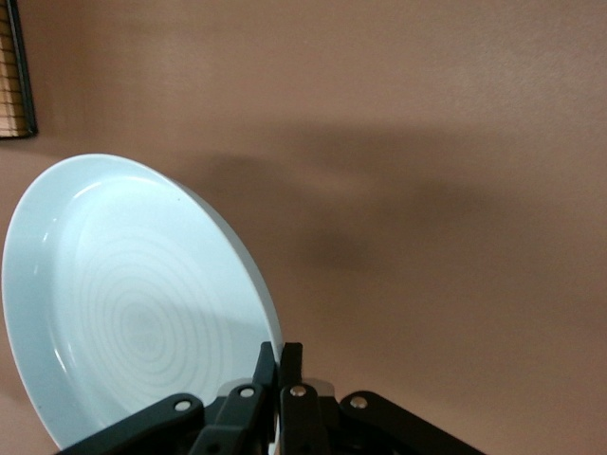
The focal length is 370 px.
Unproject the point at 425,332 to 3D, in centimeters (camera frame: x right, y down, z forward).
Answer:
(10.2, 8.8, 31.1)

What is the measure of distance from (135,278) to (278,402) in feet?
0.37

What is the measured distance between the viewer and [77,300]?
217 mm

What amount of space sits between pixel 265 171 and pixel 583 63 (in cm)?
23.5

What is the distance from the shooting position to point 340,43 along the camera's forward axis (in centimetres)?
27.1

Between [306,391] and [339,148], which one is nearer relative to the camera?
[306,391]

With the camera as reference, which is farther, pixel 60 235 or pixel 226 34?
pixel 226 34

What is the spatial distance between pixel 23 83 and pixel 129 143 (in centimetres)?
13.9

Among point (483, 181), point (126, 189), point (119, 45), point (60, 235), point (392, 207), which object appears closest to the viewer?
point (126, 189)

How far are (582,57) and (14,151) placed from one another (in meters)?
0.55

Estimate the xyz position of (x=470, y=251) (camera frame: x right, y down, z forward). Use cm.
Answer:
(12.7, 1.7, 28.0)

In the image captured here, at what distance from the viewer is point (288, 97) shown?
0.30m

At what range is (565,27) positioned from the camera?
224 millimetres

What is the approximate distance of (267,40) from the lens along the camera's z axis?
28.9 centimetres

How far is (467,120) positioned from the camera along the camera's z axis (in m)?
0.26

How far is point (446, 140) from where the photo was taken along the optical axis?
26.6cm

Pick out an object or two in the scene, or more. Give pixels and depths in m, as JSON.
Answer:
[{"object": "plate", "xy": [134, 303], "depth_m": 0.201}]

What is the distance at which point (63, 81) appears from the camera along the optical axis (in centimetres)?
37.0
